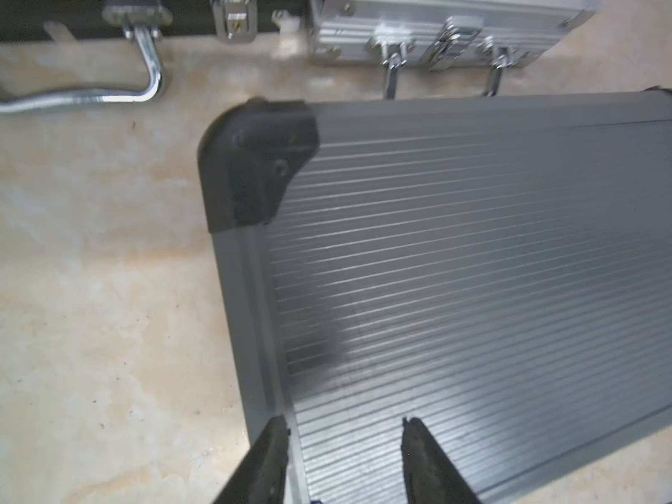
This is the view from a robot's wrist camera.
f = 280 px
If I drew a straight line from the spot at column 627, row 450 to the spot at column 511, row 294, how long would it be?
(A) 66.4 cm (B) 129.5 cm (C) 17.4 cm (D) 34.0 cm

D

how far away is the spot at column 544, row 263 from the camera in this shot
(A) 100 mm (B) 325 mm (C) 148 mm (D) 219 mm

C

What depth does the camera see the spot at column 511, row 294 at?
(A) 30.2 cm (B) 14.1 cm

B

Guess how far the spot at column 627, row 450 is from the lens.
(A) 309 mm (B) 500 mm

A

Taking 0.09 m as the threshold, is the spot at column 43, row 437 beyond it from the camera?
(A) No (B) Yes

B

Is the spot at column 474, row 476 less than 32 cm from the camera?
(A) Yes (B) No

A

